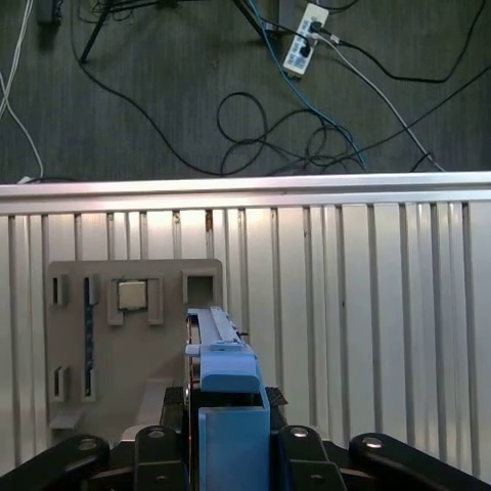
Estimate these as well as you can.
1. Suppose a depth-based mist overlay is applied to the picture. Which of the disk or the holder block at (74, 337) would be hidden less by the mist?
the disk
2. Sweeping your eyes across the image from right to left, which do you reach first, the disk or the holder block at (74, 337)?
the disk
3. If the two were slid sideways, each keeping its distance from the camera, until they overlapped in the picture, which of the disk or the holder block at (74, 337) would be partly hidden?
the holder block
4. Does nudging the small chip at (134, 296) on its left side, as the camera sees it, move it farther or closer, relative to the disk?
closer
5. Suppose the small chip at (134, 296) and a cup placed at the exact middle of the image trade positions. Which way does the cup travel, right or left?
left
